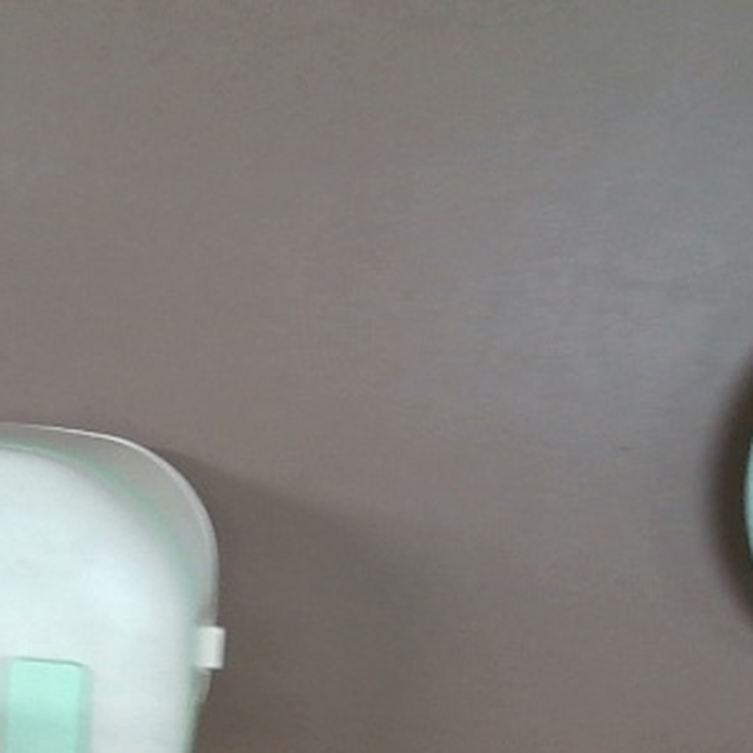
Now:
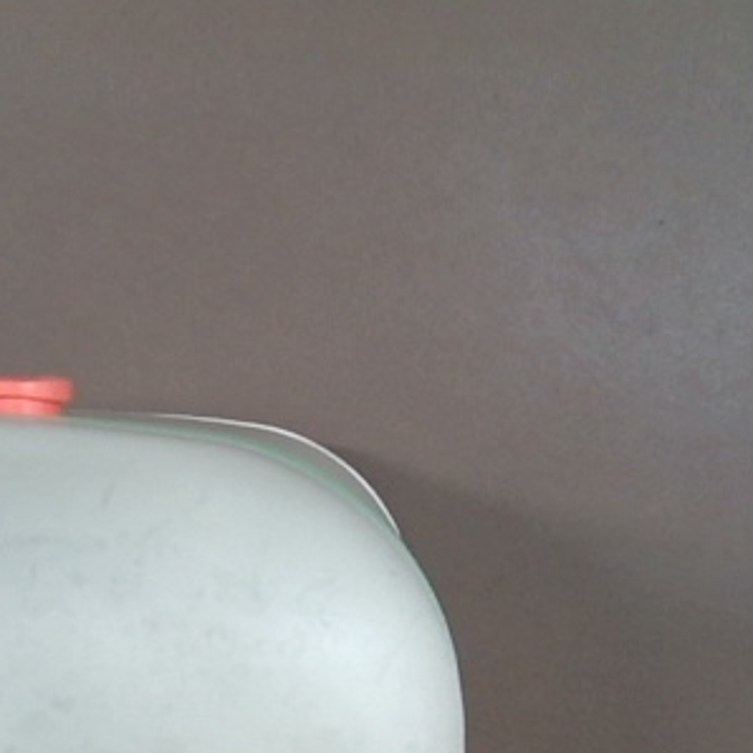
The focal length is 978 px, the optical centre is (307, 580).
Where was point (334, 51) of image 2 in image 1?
[171, 166]
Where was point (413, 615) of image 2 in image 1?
[145, 558]
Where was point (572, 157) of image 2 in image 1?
[341, 250]
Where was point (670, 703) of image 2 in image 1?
[413, 647]
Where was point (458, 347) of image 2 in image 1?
[259, 382]
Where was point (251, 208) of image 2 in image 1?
[110, 275]
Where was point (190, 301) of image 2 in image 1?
[64, 341]
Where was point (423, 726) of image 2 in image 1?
[148, 622]
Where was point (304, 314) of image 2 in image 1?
[147, 354]
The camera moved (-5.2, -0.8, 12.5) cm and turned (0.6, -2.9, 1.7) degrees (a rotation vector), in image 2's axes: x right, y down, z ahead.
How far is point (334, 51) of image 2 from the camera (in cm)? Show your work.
Match in image 1: (171, 166)
Lens distortion: small
Without the rotation = (171, 166) rotated by (-0.6, 2.9, -1.7) degrees = (210, 184)
Parallax in y = 184 − 51 = 133 px
Pixels from centre = 184 − 580 = -396 px
Depth = (focal length × move down − pixels from centre × move ahead) / parallax = (978 × (-0.8) − (-396) × 12.5) / 133 = (-782.4 − (-4950)) / 133 = 4167.6 / 133 = 31.3 cm
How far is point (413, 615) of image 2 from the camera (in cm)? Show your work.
Match in image 1: (145, 558)
Lens distortion: small
Without the rotation = (145, 558) rotated by (-0.6, 2.9, -1.7) degrees = (195, 572)
Parallax in x = 195 − 413 = -218 px
Pixels from centre = 195 − 307 = -112 px
Depth = (focal length × move right − pixels from centre × move ahead) / parallax = (978 × (-5.2) − (-112) × 12.5) / (-218) = (-5085.6 − (-1400)) / (-218) = -3685.6 / (-218) = 16.9 cm
